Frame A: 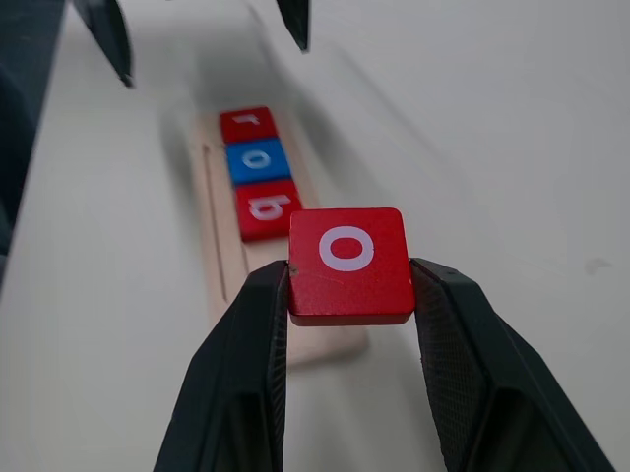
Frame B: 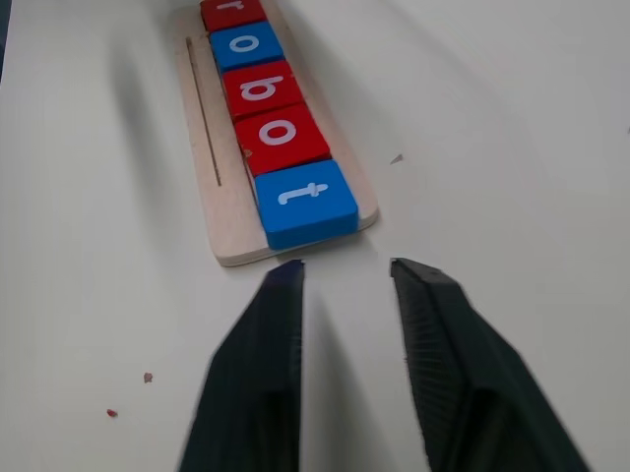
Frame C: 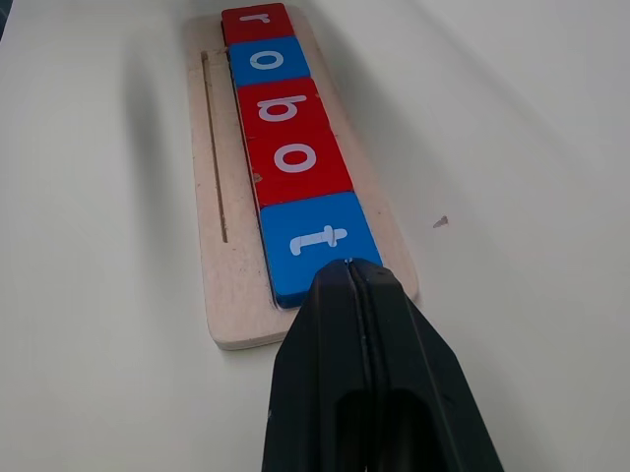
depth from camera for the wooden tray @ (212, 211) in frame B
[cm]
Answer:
about 14.6 cm
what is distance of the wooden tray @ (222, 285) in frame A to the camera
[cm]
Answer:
about 17.4 cm
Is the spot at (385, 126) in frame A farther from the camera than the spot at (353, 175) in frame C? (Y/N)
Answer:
Y
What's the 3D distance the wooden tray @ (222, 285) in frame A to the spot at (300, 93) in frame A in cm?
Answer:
about 16.1 cm
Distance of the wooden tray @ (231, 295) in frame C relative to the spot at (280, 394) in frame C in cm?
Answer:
about 6.1 cm
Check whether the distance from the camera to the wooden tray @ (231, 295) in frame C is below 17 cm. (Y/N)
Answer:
Y
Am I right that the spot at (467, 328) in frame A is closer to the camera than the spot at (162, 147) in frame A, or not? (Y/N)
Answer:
Y
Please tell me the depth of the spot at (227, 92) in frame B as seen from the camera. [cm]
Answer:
about 16.9 cm
